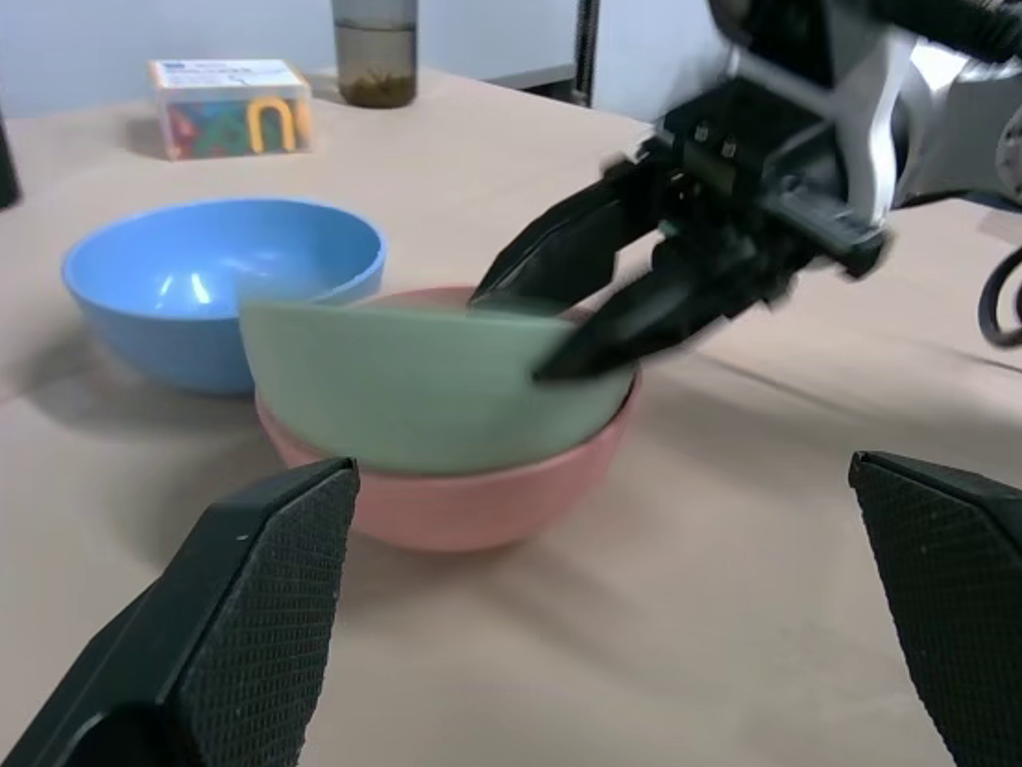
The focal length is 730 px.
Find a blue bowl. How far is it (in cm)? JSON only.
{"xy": [156, 283], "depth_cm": 35.9}
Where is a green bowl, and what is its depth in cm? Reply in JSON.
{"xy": [411, 381], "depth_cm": 19.8}
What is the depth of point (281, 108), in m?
0.612
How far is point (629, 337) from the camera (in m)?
0.196
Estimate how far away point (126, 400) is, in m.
0.325
